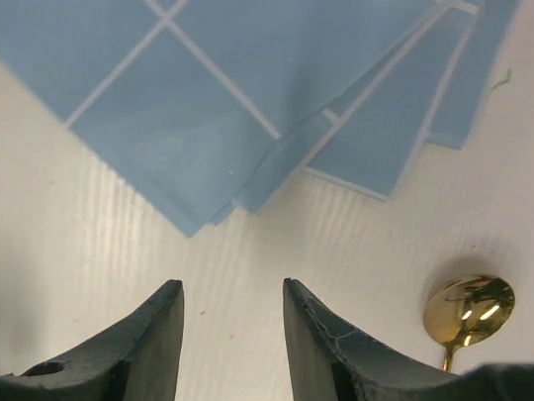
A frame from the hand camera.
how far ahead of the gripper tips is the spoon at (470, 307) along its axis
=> 1.8 centimetres.
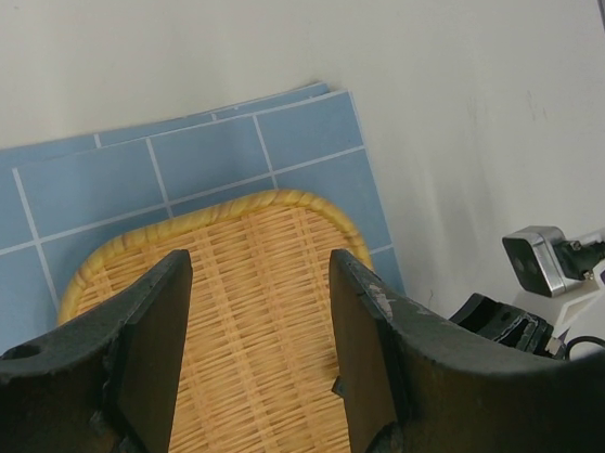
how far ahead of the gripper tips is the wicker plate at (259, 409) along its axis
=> 1.1 centimetres.
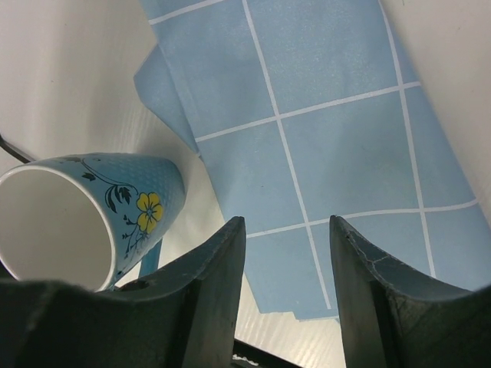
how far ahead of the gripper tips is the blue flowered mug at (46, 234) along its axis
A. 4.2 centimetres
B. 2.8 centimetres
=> B
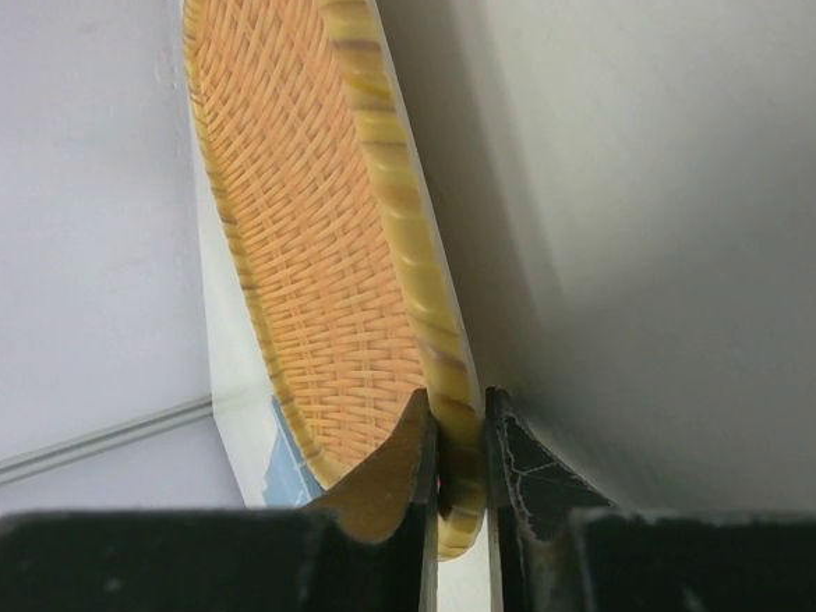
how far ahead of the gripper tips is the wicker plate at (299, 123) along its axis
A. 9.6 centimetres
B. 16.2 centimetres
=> A
